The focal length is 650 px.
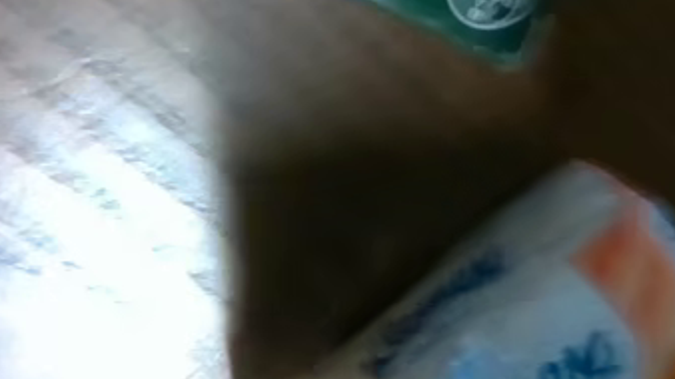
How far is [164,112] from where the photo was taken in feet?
0.310

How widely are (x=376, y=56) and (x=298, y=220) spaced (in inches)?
1.05

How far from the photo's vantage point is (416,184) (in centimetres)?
9.6

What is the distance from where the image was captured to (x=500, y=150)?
9.4cm

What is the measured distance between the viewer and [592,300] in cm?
7.7

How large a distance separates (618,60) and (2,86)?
0.279 feet

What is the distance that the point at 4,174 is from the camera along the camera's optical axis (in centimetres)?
9.8

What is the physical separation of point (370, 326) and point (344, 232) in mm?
16

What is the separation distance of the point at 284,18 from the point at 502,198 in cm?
4.1

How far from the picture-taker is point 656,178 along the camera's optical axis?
0.310ft

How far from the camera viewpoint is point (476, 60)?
90mm

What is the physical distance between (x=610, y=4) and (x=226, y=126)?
2.23 inches

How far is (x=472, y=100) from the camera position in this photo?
0.092 meters

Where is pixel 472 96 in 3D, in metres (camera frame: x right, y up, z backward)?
(0.020, 0.013, -0.092)

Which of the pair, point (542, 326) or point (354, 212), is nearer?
point (542, 326)

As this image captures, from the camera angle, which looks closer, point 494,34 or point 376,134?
point 494,34

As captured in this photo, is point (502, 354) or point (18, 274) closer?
point (502, 354)

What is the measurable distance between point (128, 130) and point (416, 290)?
0.046 metres

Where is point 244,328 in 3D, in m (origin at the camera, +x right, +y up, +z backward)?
(-0.014, -0.022, -0.104)

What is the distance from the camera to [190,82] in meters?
0.093

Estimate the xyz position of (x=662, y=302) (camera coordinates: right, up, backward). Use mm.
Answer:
(41, -14, -76)
